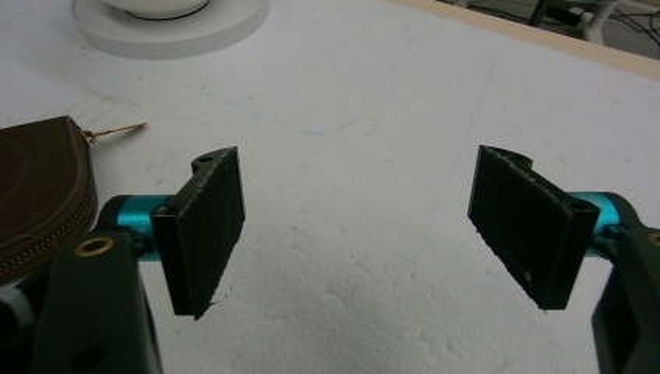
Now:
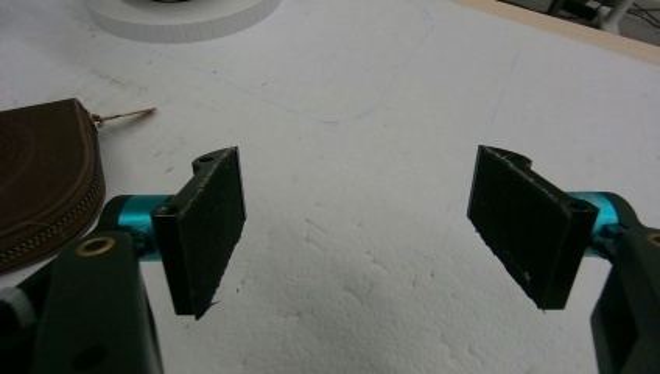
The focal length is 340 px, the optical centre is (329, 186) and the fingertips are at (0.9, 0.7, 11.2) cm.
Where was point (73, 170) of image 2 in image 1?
[67, 184]
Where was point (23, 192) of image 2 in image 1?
[18, 207]
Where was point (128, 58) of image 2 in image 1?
[119, 75]
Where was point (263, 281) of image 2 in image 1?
[251, 286]
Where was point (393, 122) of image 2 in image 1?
[375, 131]
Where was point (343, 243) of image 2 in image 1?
[327, 248]
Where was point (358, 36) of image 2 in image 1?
[342, 49]
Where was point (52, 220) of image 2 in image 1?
[46, 233]
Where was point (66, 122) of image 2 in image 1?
[58, 138]
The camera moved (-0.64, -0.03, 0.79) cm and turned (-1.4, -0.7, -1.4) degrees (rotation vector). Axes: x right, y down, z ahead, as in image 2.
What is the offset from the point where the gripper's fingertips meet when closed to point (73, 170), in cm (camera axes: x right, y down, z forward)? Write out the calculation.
In image 1: (67, 184)
Lens distortion: small
Without the rotation = (67, 184) rotated by (1.4, 0.7, 1.4) degrees = (74, 169)
Disparity in x = 74 - 73 = 1 px, too small to triangulate
Depth ≈ 15.4 cm
Right of the camera = (x - centre x) × depth / focal length = (73 - 329) × 15.4 / 340 = -11.6 cm
Down from the camera = (y - centre y) × depth / focal length = (170 - 186) × 15.4 / 340 = -0.7 cm
From the fingertips = (right, down, depth) - fingertips = (-11.6, -0.7, 15.4) - (0.9, 0.7, 11.2) = (-12.5, -1.4, 4.2) cm
Between the fingers? no
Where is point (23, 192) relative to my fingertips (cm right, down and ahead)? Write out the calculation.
In image 1: (18, 207)
Lens distortion: small
Without the rotation = (18, 207) rotated by (1.4, 0.7, 1.4) degrees = (26, 191)
Disparity in x = 26 - 23 = 3 px, too small to triangulate
Depth ≈ 14.5 cm
Right of the camera ≈ -13.2 cm
Down from the camera ≈ 0.3 cm
From the fingertips = (right, down, depth) - fingertips = (-13.2, 0.3, 14.5) - (0.9, 0.7, 11.2) = (-14.1, -0.4, 3.3) cm
Between the fingers? no
